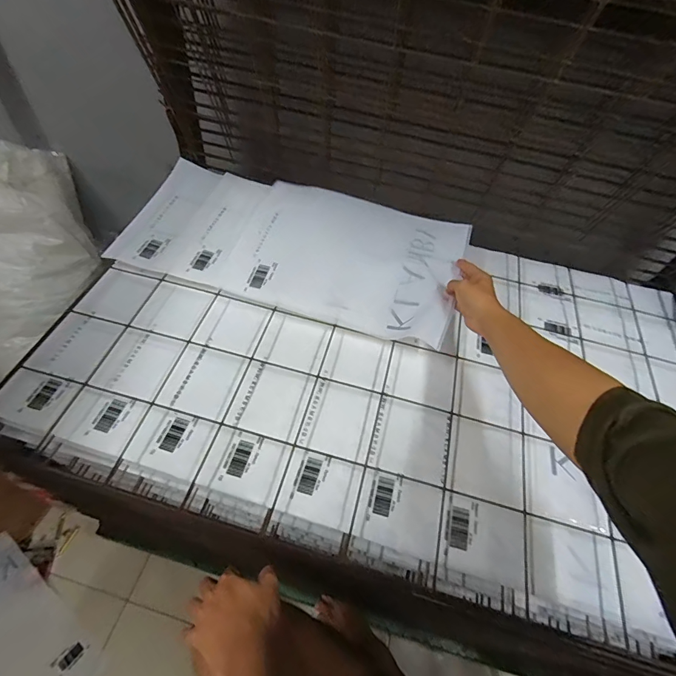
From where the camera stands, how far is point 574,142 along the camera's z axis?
623 mm

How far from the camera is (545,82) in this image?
0.554m

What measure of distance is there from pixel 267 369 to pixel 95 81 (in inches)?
39.02

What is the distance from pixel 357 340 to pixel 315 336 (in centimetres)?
6.7

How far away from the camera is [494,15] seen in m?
0.506

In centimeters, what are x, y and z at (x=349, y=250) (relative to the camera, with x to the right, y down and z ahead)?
(2.0, -15.1, 69.0)

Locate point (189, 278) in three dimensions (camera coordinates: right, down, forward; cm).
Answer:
(-25.4, -10.2, 67.2)

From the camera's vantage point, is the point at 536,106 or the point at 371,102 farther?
the point at 371,102

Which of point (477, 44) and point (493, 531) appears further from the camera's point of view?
point (477, 44)

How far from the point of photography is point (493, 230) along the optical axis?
0.801 meters

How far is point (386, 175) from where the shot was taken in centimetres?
77.6

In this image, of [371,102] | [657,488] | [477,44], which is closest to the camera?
[657,488]

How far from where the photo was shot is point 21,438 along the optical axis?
1.807 feet

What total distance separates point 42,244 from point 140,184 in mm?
374

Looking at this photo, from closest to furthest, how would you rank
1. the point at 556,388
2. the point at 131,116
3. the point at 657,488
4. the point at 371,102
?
the point at 657,488, the point at 556,388, the point at 371,102, the point at 131,116

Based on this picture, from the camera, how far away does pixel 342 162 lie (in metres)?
0.776

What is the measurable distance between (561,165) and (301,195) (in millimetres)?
451

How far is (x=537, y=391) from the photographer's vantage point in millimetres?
468

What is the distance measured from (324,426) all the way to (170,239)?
44.7 centimetres

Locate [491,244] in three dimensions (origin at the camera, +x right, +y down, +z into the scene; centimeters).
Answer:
(31.3, -19.1, 82.1)

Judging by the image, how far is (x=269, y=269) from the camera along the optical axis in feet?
2.211

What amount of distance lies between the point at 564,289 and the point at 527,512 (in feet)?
1.461
